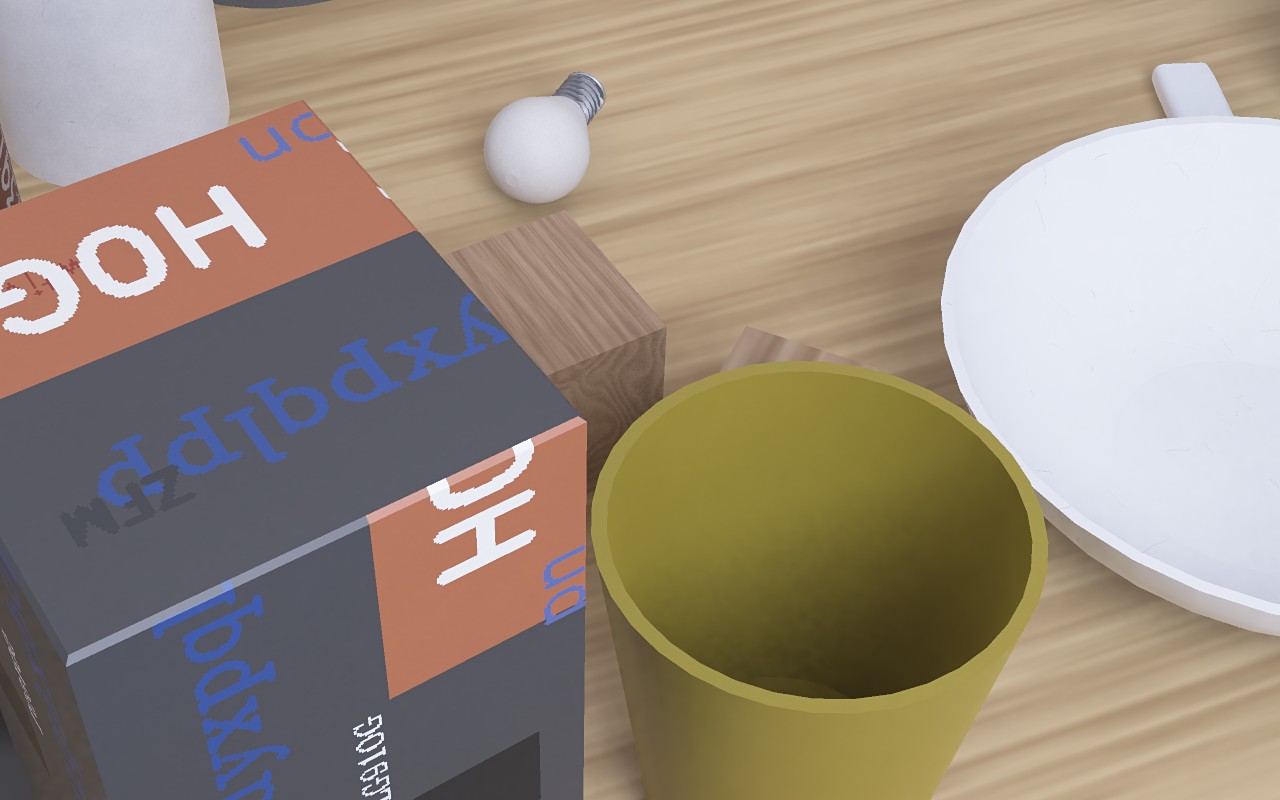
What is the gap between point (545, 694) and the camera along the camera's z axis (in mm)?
282

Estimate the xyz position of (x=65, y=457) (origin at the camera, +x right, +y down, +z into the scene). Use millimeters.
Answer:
(-70, 7, 238)

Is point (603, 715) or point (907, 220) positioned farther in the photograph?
point (907, 220)

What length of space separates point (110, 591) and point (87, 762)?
0.095ft

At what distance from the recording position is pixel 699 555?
42.0cm

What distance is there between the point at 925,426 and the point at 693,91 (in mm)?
241

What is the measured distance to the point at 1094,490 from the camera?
0.494m

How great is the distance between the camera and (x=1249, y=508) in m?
0.492

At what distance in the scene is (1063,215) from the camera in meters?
0.523

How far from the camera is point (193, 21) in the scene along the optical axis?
554 mm

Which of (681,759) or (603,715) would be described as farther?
(603,715)

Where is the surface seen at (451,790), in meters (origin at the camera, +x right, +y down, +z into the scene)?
(-0.027, 0.057, 0.283)

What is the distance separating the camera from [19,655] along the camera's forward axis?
0.261 m

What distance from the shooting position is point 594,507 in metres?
0.371

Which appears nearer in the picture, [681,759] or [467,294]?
[467,294]

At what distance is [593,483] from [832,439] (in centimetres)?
10.1
